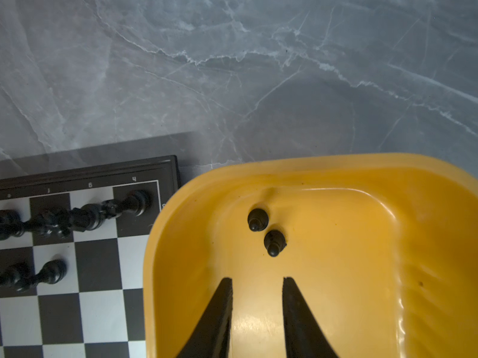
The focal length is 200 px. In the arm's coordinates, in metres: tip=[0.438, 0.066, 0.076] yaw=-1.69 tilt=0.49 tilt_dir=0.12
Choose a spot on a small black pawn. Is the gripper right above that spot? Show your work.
Small black pawn: at (51, 274)
Spot straight below the gripper: (263, 247)
Gap right in the image ~ -0.152 m
Gap up in the image ~ -0.016 m
Image right, in the arm's axes = (cos(yaw), sin(yaw)) = (cos(-1.69), sin(-1.69)) = (-0.119, -0.993)
Image up, in the arm's axes = (-sin(yaw), cos(yaw)) = (0.993, -0.119)
Move = gap right * image right + gap up * image up = -0.152 * (-0.119, -0.993) + (-0.016) * (0.993, -0.119) = (0.002, 0.153) m
Target = tip + move = (0.438, 0.066) + (0.002, 0.153) = (0.440, 0.219) m
Distance to move = sqrt(0.002**2 + 0.153**2) = 0.153 m
Lined up (within 0.02 m)? 0.153 >= 0.02, so no
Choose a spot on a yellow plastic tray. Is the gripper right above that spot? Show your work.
Yellow plastic tray: at (404, 255)
Spot straight below the gripper: (263, 247)
Gap right in the image ~ 0.096 m
Gap up in the image ~ -0.003 m
Image right, in the arm's axes = (cos(yaw), sin(yaw)) = (cos(-1.69), sin(-1.69)) = (-0.119, -0.993)
Image up, in the arm's axes = (-sin(yaw), cos(yaw)) = (0.993, -0.119)
Move = gap right * image right + gap up * image up = 0.096 * (-0.119, -0.993) + (-0.003) * (0.993, -0.119) = (-0.014, -0.095) m
Target = tip + move = (0.438, 0.066) + (-0.014, -0.095) = (0.424, -0.029) m
Distance to move = sqrt((-0.014)**2 + (-0.095)**2) = 0.096 m
Lined up (within 0.02 m)? 0.096 >= 0.02, so no
